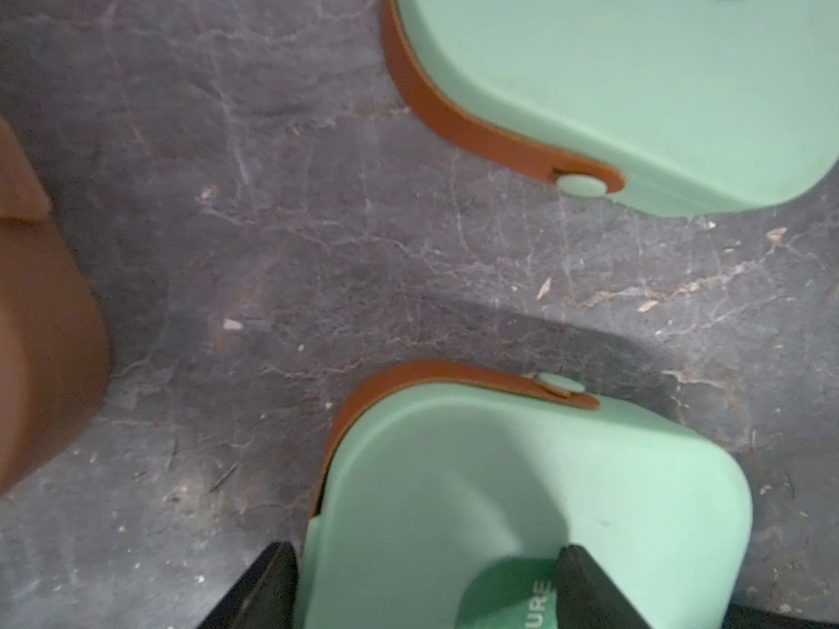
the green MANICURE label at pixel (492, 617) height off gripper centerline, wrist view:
down by 0.006 m
